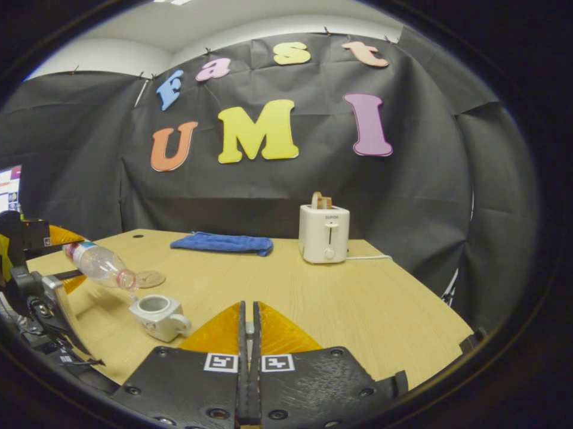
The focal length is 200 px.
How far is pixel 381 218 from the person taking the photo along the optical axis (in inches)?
26.54

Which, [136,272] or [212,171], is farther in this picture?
[212,171]

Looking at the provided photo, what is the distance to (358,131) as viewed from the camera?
611 millimetres

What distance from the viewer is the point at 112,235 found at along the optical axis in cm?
78.0

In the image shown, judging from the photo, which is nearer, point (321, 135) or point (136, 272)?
point (136, 272)

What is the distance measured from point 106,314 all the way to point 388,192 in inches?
34.93

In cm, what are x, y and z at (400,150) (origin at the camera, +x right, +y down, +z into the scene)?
(44.1, -27.0, 58.9)

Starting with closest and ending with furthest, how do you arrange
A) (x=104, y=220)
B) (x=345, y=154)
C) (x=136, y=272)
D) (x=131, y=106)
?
(x=136, y=272) → (x=345, y=154) → (x=104, y=220) → (x=131, y=106)

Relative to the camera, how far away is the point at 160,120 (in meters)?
0.826

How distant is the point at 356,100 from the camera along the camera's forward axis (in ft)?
1.883

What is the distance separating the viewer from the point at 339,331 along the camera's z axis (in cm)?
22.7

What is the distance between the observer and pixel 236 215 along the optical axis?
770mm

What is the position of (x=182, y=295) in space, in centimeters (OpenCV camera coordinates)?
(-19.7, 18.3, 30.3)

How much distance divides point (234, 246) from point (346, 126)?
25.22 inches

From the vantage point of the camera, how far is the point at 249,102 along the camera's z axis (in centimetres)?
71.9

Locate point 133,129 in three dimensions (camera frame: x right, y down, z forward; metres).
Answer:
(-0.977, -0.675, 0.844)

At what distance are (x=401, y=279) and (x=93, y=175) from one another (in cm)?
148.4

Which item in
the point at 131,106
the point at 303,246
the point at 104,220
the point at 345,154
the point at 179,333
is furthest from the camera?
the point at 131,106

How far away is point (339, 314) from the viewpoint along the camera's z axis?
27.3 centimetres

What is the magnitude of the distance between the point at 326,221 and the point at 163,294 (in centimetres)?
43.0

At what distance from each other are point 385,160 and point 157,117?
1.250 m

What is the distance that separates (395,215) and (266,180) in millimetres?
530

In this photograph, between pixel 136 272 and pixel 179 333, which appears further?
pixel 136 272
